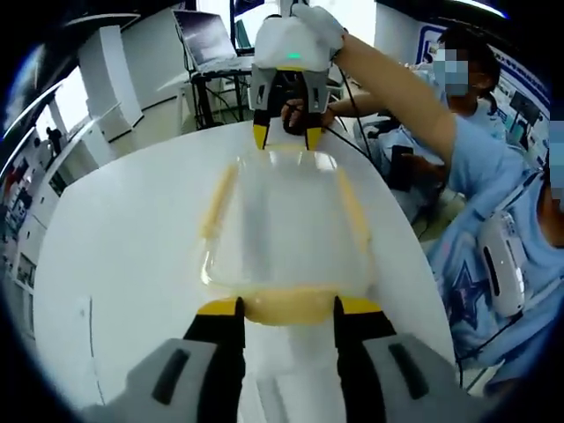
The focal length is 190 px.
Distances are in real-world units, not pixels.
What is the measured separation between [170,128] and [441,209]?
300.6 cm

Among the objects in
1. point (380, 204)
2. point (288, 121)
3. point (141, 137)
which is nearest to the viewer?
point (380, 204)

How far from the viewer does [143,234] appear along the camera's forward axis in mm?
246

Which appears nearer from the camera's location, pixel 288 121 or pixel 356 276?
pixel 356 276

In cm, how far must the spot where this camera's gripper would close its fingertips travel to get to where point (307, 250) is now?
8.5

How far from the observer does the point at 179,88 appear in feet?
4.249

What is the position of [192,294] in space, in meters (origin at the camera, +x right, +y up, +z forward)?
(-0.120, -0.106, 0.196)

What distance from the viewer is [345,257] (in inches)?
8.02

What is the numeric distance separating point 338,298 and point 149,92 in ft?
16.074

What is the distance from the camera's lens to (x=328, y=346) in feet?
0.529

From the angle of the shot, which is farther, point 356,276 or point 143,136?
point 143,136

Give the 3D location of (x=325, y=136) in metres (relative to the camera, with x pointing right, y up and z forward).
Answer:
(0.088, 0.173, 0.399)

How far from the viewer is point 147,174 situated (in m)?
0.340

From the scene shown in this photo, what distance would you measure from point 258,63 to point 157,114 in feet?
13.159

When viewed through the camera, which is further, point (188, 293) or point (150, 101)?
point (150, 101)

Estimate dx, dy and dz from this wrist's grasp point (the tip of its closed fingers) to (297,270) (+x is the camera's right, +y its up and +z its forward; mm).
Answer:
(14, -14, 72)

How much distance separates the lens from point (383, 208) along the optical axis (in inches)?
10.79

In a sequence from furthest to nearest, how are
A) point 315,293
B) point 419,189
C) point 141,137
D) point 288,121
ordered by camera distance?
point 141,137 → point 419,189 → point 288,121 → point 315,293

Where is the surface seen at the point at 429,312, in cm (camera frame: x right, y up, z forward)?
(19.4, -13.8, 16.9)

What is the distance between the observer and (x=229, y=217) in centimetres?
23.2

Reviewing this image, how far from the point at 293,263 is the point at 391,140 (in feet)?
2.423

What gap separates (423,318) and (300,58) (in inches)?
12.89

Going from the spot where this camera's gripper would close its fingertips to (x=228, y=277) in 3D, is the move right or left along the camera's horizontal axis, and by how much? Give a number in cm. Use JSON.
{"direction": "left", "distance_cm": 6.4}

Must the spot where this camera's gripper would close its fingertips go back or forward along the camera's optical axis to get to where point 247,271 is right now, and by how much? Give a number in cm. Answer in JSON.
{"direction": "forward", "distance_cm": 7.1}

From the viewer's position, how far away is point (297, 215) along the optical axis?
223 mm

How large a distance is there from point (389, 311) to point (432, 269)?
0.780ft

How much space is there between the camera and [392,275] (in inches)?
8.19
